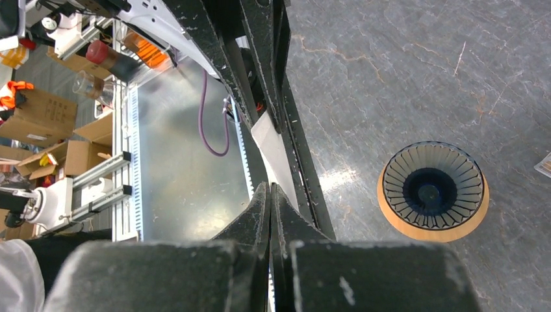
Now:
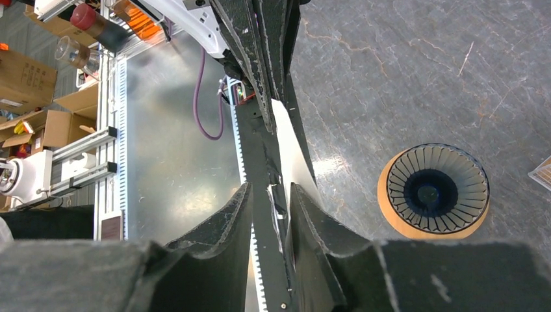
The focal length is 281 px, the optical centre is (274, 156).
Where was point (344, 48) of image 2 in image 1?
[340, 59]
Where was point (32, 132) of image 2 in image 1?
[55, 163]
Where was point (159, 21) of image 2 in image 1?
[166, 50]
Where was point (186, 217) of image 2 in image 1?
[198, 234]
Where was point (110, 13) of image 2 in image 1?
[121, 47]
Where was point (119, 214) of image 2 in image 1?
[136, 234]
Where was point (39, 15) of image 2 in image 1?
[59, 55]
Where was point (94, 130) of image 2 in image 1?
[110, 156]
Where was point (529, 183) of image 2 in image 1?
[537, 176]
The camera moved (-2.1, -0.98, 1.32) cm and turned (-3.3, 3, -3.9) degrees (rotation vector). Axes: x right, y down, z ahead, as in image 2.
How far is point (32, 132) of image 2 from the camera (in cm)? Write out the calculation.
Match in image 1: (55, 163)
Lens distortion: small
With the camera's turn undone = (55, 163) rotated by (3.3, -3, 3.9) degrees = (30, 131)
Parallax in x = 30 - 32 = -2 px, too small to triangulate
Depth ~ 227.8 cm
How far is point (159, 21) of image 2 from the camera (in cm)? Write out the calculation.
Match in image 1: (166, 50)
Lens distortion: small
With the camera's turn undone = (166, 50) rotated by (3.3, -3, 3.9) degrees = (154, 21)
Parallax in x = 154 - 159 = -5 px, too small to triangulate
Depth ~ 78.2 cm
